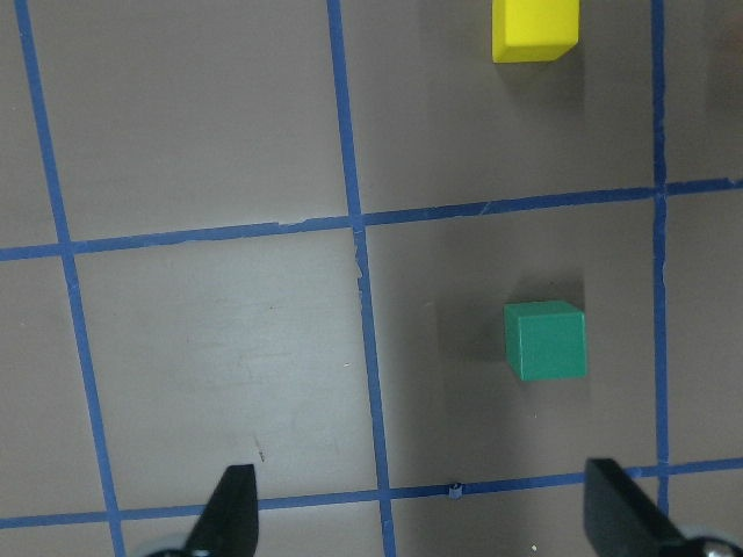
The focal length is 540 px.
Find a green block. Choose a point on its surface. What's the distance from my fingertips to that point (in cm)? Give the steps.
Where the fingertips would meet: at (416, 473), depth ≈ 16.0 cm
Green block: at (546, 331), depth ≈ 39.5 cm
Ahead = object depth - fingertip depth = 39.5 - 16.0 = 23.5 cm
Right of the fingertips ≈ 11.3 cm
Down from the fingertips ≈ -2.0 cm
Total distance = √(ahead² + right² + down²) = √(23.5² + 11.3² + (-2.0)²) = 26.2 cm
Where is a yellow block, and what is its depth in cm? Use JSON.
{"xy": [532, 29], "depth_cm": 36.3}
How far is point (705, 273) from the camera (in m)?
0.436
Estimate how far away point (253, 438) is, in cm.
46.2
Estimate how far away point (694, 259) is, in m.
0.435
